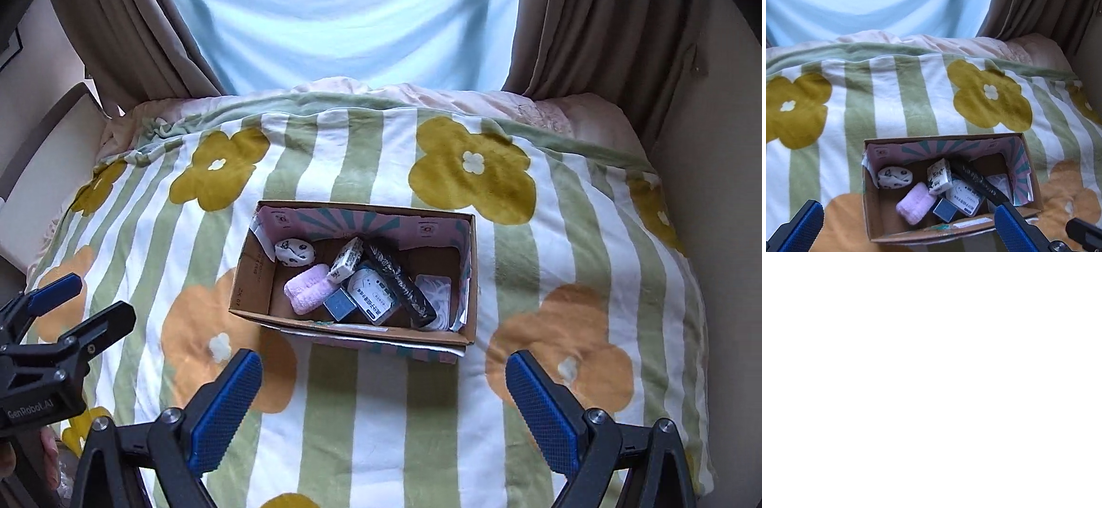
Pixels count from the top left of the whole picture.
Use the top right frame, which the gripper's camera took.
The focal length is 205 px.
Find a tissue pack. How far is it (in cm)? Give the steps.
Position in the image: (939, 176)
Edge pixels: (937, 161), (941, 193)
Apparent size = √((941 − 937)² + (193 − 161)²) = 32 px
Physical size ≈ 6.6 cm
Depth = focal length × physical size ÷ apparent size = 205 × 6.6 ÷ 32 = 42.3 cm
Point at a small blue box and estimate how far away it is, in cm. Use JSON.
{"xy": [944, 210], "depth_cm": 37.2}
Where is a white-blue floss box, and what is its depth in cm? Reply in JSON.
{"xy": [964, 200], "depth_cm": 38.6}
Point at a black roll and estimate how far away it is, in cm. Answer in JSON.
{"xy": [975, 179], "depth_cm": 38.3}
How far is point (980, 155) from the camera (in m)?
0.440
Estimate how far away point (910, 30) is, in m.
0.870
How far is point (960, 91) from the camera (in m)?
0.533
